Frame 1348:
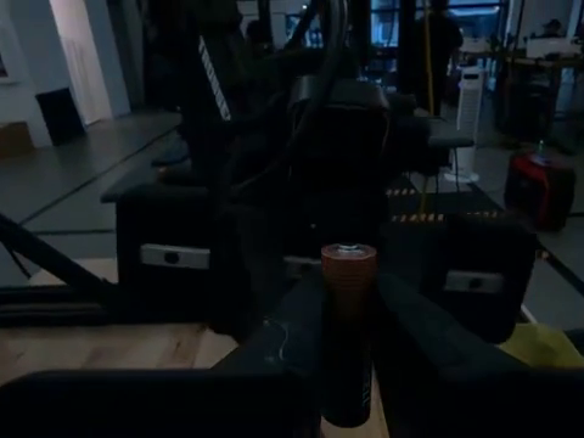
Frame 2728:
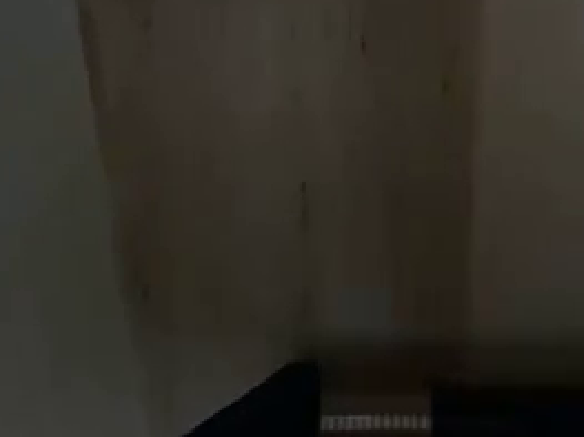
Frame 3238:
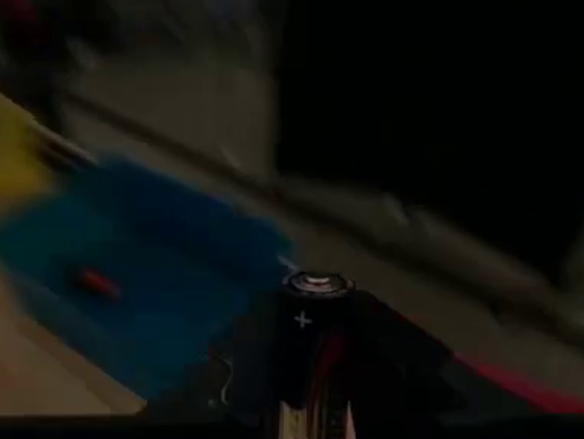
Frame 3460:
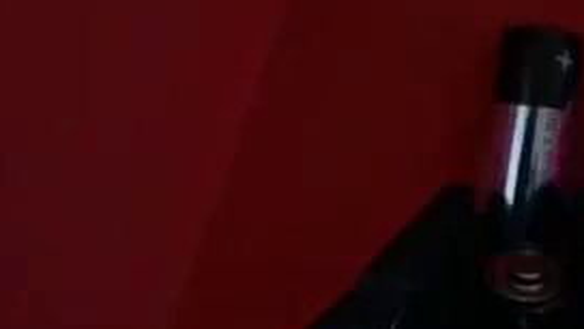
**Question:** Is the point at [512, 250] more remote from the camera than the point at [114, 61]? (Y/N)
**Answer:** N.

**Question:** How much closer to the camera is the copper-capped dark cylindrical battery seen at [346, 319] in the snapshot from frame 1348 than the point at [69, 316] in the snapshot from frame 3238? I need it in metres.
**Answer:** 0.20 m.

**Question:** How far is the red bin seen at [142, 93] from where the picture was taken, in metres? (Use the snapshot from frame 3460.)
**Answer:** 0.13 m.

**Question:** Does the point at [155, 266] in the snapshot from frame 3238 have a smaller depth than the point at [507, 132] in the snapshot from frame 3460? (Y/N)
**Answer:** N.

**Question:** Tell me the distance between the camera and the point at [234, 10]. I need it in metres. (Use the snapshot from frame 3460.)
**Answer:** 0.12 m.

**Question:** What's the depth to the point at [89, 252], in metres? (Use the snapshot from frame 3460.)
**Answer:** 0.13 m.

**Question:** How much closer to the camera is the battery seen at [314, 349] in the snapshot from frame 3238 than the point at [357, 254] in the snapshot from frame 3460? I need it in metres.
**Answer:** 0.03 m.

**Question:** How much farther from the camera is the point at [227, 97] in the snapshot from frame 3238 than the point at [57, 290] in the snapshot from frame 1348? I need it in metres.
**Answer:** 1.92 m.

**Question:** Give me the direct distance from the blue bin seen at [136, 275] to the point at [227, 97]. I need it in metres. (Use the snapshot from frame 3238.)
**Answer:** 2.23 m.

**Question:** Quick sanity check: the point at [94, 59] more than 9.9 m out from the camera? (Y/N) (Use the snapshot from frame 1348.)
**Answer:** N.

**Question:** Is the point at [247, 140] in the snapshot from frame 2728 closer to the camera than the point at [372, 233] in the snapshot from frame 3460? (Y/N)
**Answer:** Y.

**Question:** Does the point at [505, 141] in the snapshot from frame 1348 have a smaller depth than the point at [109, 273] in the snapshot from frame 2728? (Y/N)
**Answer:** N.

